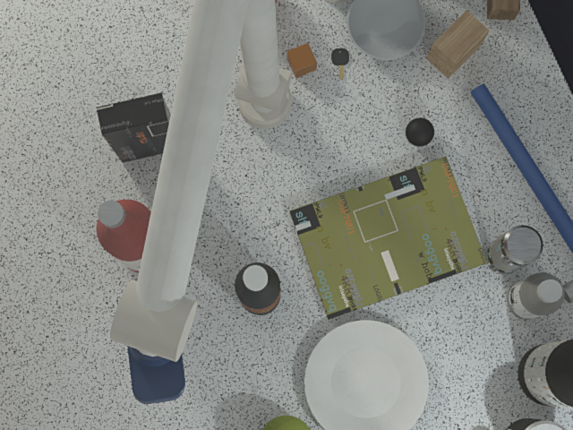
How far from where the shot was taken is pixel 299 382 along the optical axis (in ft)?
4.707

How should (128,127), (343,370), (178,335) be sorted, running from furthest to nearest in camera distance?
(343,370)
(128,127)
(178,335)

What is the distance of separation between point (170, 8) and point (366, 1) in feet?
0.978

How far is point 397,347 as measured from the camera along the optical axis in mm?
1432

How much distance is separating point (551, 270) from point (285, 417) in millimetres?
442

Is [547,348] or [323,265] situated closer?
[547,348]

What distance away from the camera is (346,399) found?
1.427m

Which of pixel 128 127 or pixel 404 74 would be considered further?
pixel 404 74

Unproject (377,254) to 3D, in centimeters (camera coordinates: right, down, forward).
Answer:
(13.1, 5.8, 145.0)

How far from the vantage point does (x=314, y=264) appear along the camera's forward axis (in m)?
1.447

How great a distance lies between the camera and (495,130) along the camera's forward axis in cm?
148.1

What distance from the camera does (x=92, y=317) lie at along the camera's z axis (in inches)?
57.09

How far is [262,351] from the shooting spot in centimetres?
144.2

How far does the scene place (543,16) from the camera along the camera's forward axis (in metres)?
2.123

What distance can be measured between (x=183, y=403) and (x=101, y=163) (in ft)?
1.222

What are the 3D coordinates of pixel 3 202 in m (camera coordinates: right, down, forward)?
(-0.417, -0.018, 1.479)

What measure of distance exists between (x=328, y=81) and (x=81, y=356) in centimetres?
54.4
